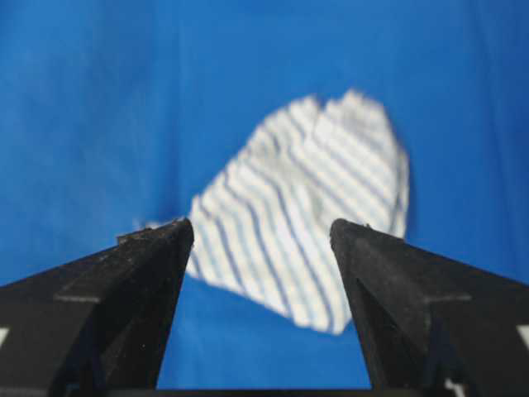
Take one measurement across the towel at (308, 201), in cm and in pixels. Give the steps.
Real size ≈ 20.2 cm
Endpoints: (247, 297), (373, 100)
Size in pixels = √((373 - 247)² + (297 - 100)²) = 234 px
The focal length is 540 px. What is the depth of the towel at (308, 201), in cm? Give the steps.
Distance from the camera = focal length · real size / size in pixels = 540 · 20.2 / 234 = 46.6 cm
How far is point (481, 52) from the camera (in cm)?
48.3
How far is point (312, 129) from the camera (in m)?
0.45
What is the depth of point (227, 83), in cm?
47.1
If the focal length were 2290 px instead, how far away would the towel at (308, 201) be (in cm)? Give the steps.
Distance from the camera = focal length · real size / size in pixels = 2290 · 20.2 / 234 = 197.7 cm
